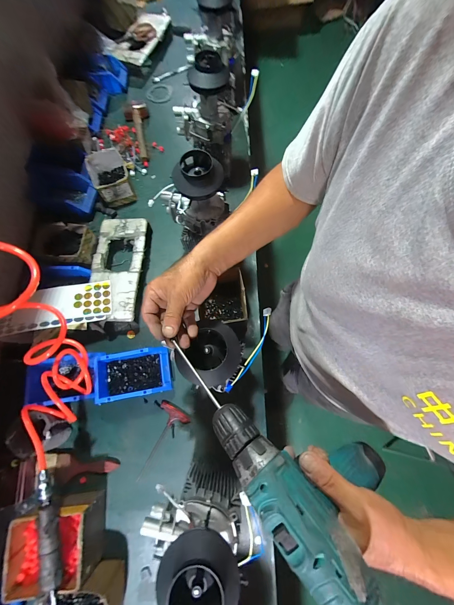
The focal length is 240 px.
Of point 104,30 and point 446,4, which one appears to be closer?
point 446,4

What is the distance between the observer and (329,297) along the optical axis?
0.851 ft

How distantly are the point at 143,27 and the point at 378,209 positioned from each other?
160.1 centimetres

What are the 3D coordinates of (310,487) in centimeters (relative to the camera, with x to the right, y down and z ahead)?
(7.9, 17.5, 23.0)

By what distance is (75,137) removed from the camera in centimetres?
83.6

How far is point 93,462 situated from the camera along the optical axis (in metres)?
0.623

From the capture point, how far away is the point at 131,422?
654 millimetres

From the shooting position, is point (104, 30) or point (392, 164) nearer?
point (392, 164)

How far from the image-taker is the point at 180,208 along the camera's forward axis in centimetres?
59.5

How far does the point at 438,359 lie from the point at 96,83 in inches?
56.31

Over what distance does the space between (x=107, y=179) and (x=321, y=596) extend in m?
1.095

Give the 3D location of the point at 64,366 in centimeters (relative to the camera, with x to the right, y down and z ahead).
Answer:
(-46.0, 18.1, 69.3)

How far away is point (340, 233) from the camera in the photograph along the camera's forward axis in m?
0.233

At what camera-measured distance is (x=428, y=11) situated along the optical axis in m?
0.142

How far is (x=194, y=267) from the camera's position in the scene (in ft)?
1.155

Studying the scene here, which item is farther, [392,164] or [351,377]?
[351,377]

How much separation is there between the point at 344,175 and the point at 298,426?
4.315ft

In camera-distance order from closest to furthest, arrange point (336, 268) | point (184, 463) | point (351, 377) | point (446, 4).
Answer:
point (446, 4) → point (336, 268) → point (351, 377) → point (184, 463)

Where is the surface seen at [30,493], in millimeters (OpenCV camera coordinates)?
(-479, 467, 595)

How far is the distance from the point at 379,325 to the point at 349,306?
0.031 meters

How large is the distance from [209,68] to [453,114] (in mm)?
662

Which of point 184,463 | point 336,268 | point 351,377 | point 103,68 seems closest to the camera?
point 336,268

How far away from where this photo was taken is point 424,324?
6.82 inches
